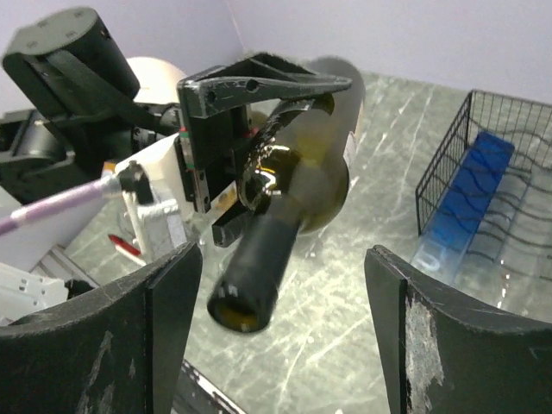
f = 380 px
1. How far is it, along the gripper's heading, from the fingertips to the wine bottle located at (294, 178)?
I'd say 2.5 inches.
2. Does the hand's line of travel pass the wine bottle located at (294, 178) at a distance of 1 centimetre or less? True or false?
False.
